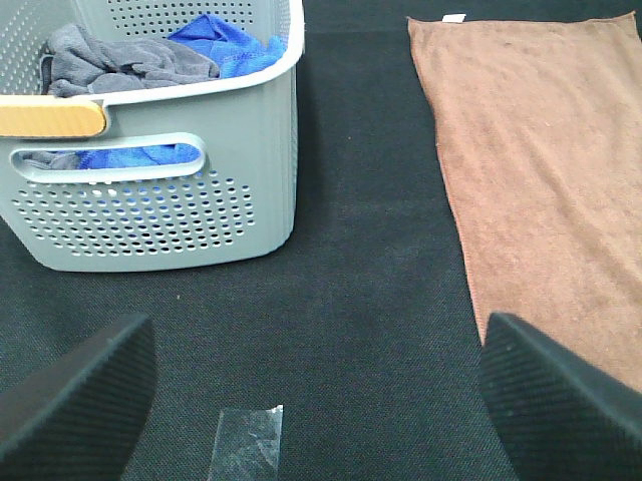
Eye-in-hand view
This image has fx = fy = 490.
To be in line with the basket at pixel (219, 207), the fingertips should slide 2.8 inches to the left.
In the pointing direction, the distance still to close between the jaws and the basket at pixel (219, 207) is 9.9 inches.
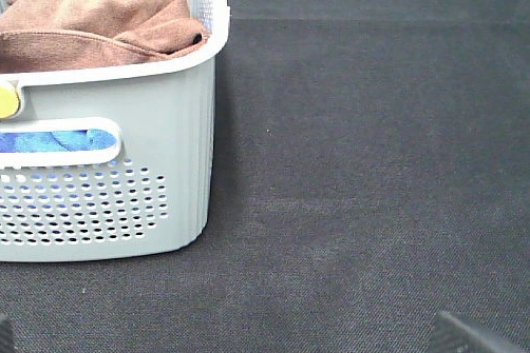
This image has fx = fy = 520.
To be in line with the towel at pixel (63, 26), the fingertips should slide 5.5 inches to the left.
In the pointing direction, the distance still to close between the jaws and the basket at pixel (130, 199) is 9.9 inches.
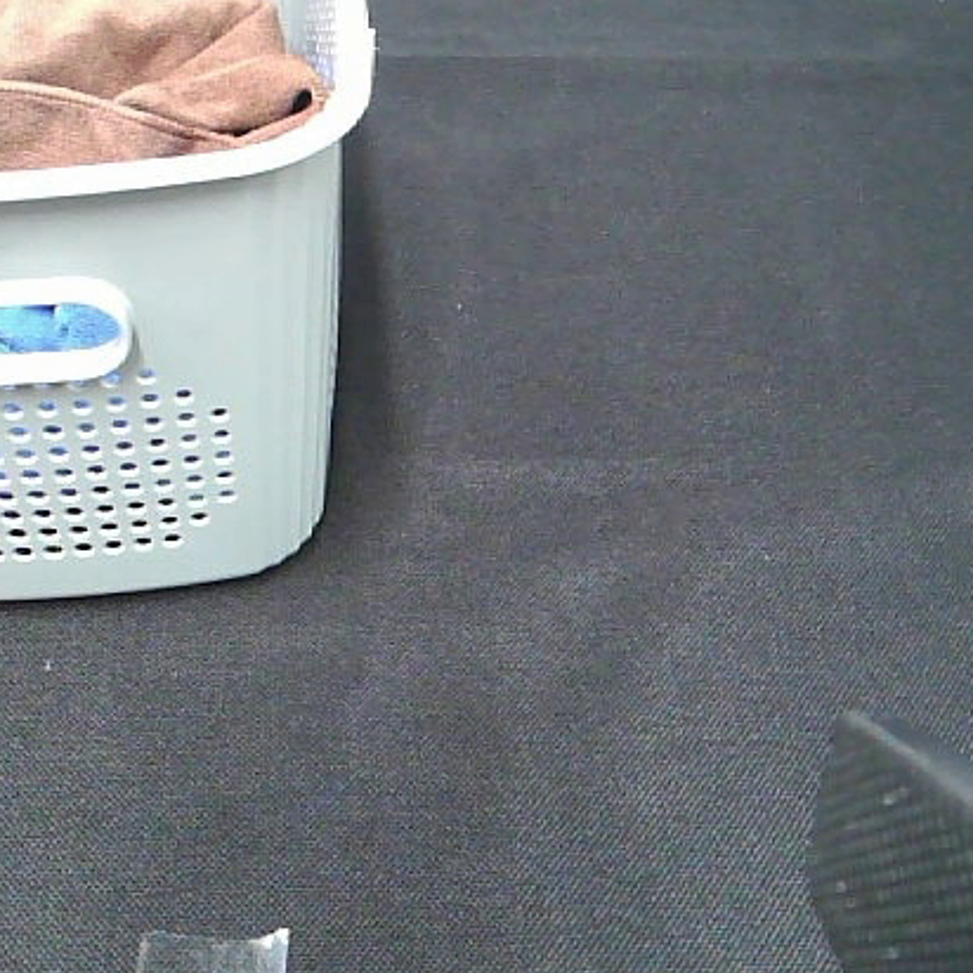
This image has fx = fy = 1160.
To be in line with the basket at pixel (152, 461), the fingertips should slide 2.5 inches to the left.
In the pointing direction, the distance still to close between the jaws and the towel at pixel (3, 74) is 15.9 inches.
